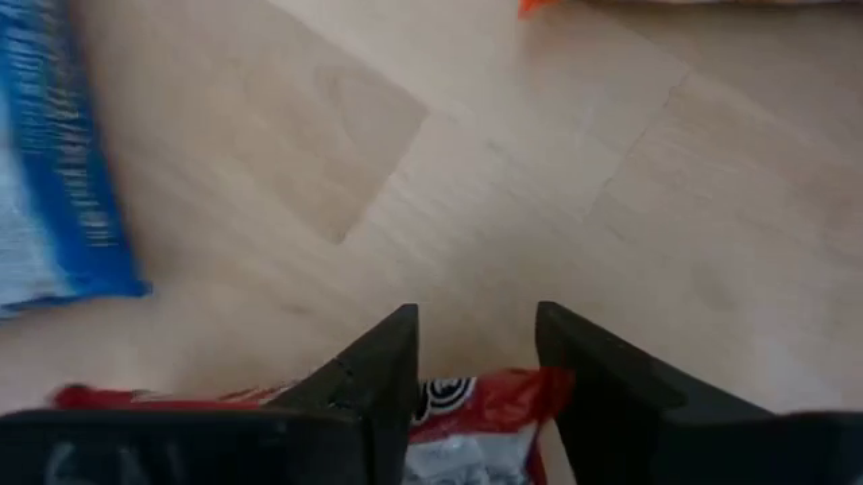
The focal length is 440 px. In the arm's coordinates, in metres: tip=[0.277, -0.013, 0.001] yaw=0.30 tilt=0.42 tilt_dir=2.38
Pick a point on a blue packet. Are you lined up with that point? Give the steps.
Blue packet: pixel (68, 262)
Going straight down, the gripper lands at: (481, 312)
Error right in the image ≈ -0.112 m
Error up in the image ≈ 0.014 m
Image right, in the arm's axes = (cos(yaw), sin(yaw)) = (cos(0.30), sin(0.30)) = (0.955, 0.296)
Image up, in the arm's axes = (-sin(yaw), cos(yaw)) = (-0.296, 0.955)
Move = error right × image right + error up × image up = -0.112 × (0.955, 0.296) + 0.014 × (-0.296, 0.955) = (-0.111, -0.020) m
New position = tip + move = (0.277, -0.013) + (-0.111, -0.020) = (0.166, -0.033) m
Distance to move = √((-0.111)² + (-0.020)²) = 0.113 m
Lined up (within 0.02 m)? 0.113 ≥ 0.02, so no
